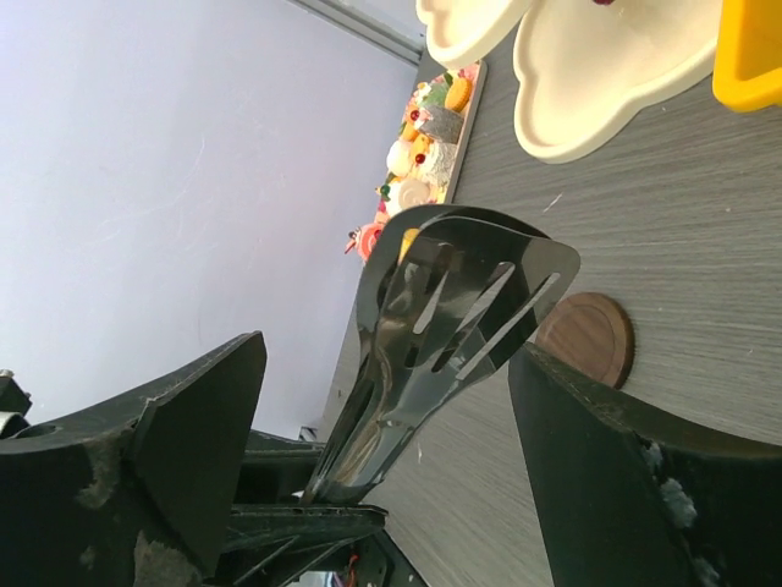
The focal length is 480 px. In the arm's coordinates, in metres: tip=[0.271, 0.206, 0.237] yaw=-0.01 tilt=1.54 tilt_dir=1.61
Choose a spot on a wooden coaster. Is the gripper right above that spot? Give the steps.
Wooden coaster: pixel (588, 330)
Where the gripper would land: (777, 460)
Error right in the image ≈ -0.075 m
Error up in the image ≈ 0.113 m
Image right, in the arm's axes = (cos(yaw), sin(yaw)) = (cos(-0.01), sin(-0.01)) = (1.000, -0.010)
Image up, in the arm's axes = (-sin(yaw), cos(yaw)) = (0.010, 1.000)
Move = error right × image right + error up × image up = -0.075 × (1.000, -0.010) + 0.113 × (0.010, 1.000) = (-0.074, 0.114) m
New position = tip + move = (0.271, 0.206) + (-0.074, 0.114) = (0.197, 0.320) m
Distance to move = √((-0.074)² + 0.114²) = 0.136 m
Lined up (within 0.02 m)? 0.136 ≥ 0.02, so no
